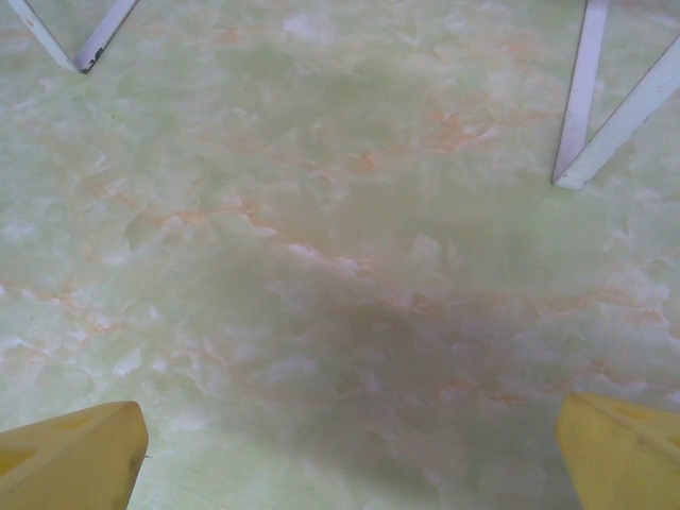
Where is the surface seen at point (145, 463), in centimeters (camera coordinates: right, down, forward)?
(-8.1, 8.6, 16.9)

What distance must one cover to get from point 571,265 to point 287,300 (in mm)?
134

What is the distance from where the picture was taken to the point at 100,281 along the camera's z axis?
0.198 m

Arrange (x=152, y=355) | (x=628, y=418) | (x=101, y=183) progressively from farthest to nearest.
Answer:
(x=101, y=183) > (x=152, y=355) > (x=628, y=418)

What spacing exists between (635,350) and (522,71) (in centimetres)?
15.9

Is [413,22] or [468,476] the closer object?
[468,476]

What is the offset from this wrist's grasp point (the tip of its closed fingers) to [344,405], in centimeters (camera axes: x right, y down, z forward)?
(-0.1, 2.7, 8.1)

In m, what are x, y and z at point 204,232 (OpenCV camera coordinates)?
(-0.069, -0.012, 0.205)

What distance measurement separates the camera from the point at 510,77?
233 mm

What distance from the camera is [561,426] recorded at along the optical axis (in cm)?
9.3

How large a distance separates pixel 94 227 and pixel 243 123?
0.094m

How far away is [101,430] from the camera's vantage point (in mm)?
79

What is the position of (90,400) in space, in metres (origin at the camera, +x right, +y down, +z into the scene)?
(-0.110, 0.063, 0.178)

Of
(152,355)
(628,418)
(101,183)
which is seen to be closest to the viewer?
(628,418)

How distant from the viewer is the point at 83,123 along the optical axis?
0.231 metres

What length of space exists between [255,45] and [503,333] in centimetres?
21.3

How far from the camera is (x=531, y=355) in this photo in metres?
0.179

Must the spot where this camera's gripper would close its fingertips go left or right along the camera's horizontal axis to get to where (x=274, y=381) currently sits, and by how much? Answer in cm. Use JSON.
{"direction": "left", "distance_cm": 3.1}

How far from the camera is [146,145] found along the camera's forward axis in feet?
0.738

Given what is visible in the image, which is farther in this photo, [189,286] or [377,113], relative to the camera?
[377,113]

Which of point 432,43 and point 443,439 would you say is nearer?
point 443,439

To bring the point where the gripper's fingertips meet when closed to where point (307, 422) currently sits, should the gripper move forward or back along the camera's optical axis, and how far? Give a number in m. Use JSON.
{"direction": "forward", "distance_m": 0.080}

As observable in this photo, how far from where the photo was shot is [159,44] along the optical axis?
0.822 feet

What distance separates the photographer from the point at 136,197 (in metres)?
0.213

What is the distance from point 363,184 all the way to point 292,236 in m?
0.045

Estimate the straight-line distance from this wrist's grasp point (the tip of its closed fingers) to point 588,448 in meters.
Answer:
0.049

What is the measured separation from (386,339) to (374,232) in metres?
0.052
